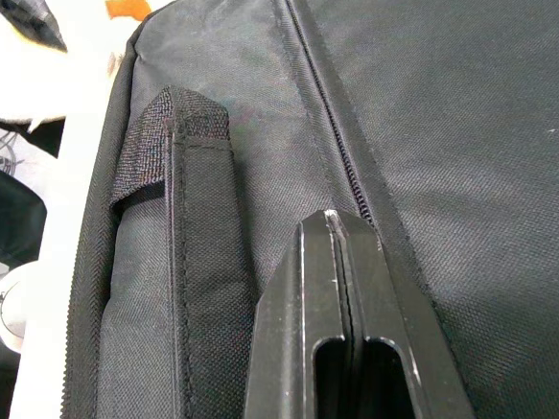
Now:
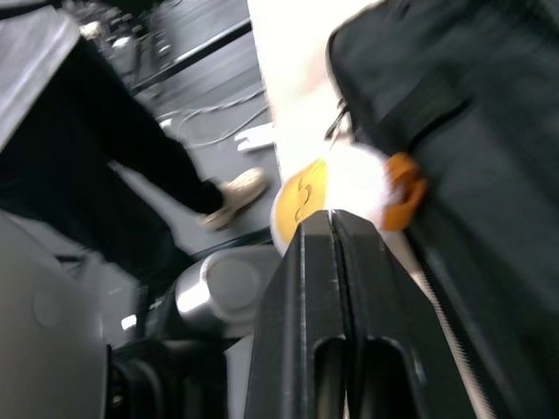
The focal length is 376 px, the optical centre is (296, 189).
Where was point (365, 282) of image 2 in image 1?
on the gripper
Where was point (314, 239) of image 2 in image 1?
on the gripper
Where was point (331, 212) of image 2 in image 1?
on the gripper
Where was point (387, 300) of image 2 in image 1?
on the gripper
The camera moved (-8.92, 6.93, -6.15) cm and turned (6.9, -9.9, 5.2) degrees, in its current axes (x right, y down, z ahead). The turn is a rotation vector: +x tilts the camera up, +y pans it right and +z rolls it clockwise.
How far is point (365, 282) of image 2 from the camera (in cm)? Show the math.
Match in image 1: it moves with the camera, so can't triangulate
Depth ≈ 6.5 cm
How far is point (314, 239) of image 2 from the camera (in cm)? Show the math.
Match in image 1: it moves with the camera, so can't triangulate
Depth ≈ 7.6 cm
